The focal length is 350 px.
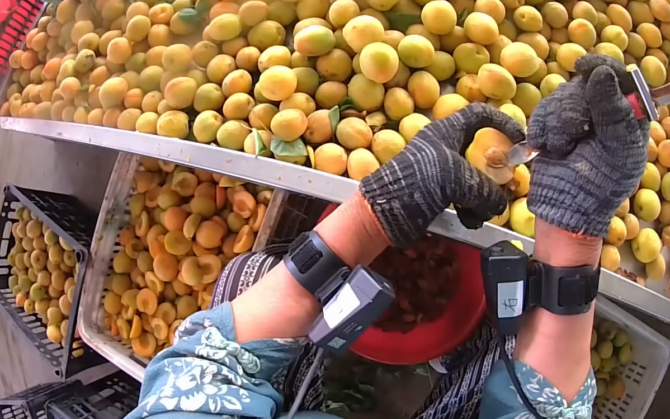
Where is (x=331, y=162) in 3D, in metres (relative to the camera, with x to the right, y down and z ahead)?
(-0.004, -0.050, 0.364)

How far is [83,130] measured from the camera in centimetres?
38.9

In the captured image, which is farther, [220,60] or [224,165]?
[220,60]

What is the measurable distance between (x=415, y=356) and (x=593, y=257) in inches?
14.97

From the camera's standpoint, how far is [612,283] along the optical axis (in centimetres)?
29.0

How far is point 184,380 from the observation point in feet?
0.69

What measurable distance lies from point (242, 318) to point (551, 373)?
0.848 feet

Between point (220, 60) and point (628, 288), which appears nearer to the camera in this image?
point (628, 288)

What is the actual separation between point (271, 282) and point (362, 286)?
8.1 centimetres

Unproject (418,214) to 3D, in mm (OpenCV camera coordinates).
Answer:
(60, 3, 246)

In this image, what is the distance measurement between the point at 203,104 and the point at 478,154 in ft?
1.05

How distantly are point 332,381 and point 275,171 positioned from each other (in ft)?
1.90

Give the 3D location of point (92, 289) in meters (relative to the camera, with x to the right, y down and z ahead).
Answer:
(-0.500, 0.143, 0.565)

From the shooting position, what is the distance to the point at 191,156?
362 millimetres

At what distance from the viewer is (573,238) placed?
7.52 inches

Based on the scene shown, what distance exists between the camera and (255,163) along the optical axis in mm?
351

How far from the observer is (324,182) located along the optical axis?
342mm

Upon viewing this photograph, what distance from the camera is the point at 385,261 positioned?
68.0 cm

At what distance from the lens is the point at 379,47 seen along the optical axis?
33.9 centimetres

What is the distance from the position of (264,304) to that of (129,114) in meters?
0.34
